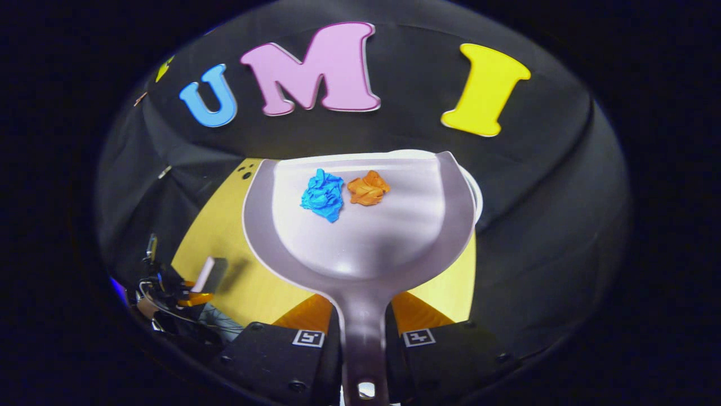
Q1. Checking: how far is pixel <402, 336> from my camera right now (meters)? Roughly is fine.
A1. about 0.06 m

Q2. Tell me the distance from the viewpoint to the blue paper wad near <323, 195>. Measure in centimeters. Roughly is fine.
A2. about 17 cm

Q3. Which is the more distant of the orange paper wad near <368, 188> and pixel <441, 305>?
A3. pixel <441, 305>

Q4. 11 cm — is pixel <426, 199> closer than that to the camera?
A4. no

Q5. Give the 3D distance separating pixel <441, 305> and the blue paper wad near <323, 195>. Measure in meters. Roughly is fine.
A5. about 0.34 m

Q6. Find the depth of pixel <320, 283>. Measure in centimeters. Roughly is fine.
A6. about 13 cm

